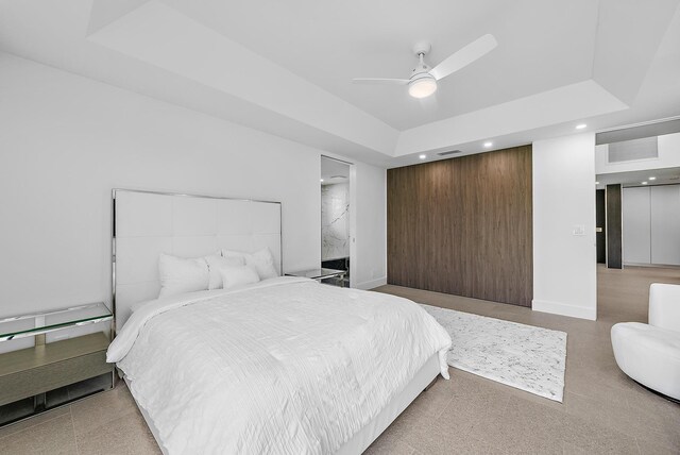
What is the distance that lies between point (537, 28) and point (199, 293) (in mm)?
3602

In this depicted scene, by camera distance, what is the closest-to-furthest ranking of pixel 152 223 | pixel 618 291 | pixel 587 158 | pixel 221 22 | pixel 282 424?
pixel 282 424
pixel 221 22
pixel 152 223
pixel 587 158
pixel 618 291

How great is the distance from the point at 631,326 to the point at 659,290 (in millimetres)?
542

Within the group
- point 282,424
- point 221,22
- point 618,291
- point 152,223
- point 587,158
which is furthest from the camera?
point 618,291

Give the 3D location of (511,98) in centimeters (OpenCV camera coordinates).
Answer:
(218, -164, 349)

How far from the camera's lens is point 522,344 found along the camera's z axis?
9.43ft

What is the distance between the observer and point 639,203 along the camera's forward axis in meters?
7.95

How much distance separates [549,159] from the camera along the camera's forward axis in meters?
3.99

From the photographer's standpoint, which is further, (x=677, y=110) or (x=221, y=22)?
(x=677, y=110)

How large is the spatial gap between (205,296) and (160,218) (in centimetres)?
97

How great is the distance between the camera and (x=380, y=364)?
1.65 m

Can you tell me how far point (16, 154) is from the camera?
205 centimetres

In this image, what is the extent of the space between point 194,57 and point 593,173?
4832mm

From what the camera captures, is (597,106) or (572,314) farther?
(572,314)

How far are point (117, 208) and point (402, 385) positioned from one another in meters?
2.70

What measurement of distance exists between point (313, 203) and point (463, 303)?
9.49 ft

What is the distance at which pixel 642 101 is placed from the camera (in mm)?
2809

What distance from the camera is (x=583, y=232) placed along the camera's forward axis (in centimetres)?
375

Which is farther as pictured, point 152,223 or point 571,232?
point 571,232

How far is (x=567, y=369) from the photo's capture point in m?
2.41

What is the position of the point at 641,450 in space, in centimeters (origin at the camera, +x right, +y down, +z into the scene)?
(169, 125, 154)

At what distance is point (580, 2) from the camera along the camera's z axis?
200 cm

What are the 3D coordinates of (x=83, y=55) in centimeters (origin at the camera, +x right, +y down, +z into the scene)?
(-191, -128, 205)
